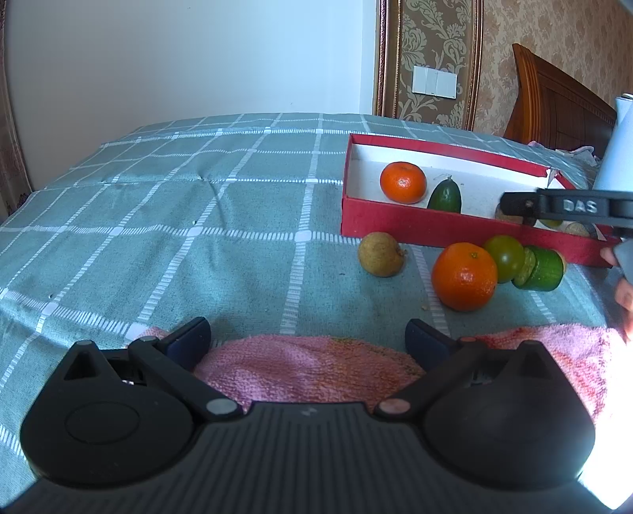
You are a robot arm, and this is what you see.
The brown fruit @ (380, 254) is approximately 2.8 centimeters in width.
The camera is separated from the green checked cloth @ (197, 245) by 21.7 centimeters.
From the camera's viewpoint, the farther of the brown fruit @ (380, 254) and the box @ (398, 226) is the box.
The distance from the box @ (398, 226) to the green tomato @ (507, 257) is 8.5 centimeters.
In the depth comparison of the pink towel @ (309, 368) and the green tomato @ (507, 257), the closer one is the pink towel.
